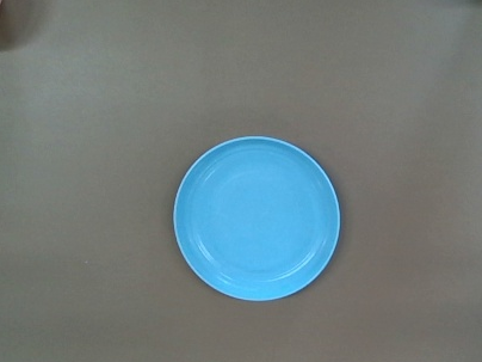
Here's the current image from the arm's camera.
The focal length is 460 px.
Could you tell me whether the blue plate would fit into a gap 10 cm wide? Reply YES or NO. NO.
